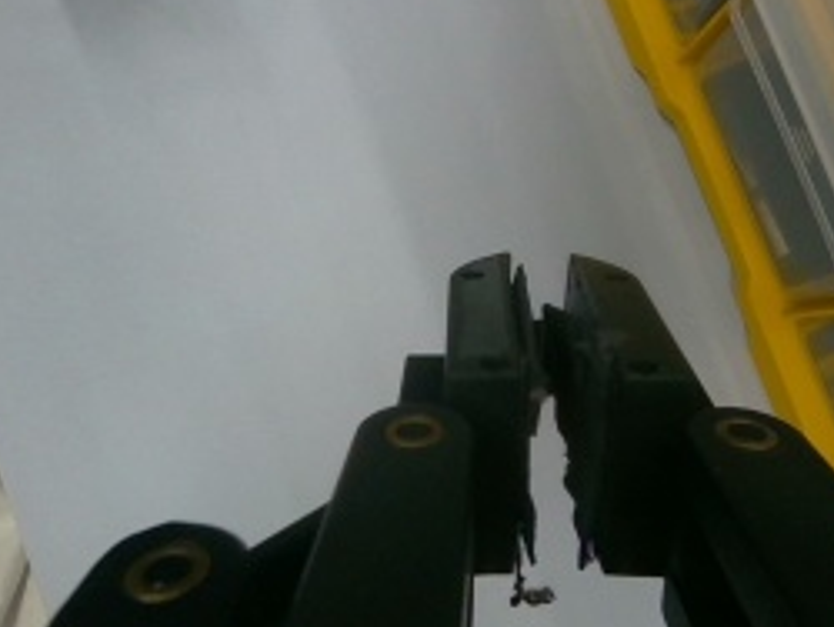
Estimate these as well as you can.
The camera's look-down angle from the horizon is 87°.
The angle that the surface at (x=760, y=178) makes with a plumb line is 1°.
